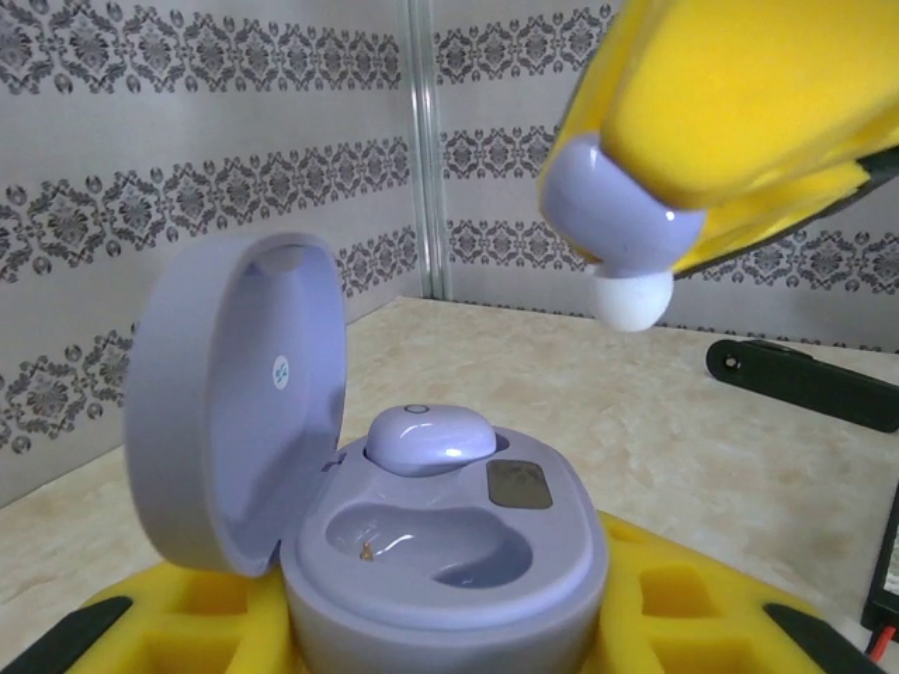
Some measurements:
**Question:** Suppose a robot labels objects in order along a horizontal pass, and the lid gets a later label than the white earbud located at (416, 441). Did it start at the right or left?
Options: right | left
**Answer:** right

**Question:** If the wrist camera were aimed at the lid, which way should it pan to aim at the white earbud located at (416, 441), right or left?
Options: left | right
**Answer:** right

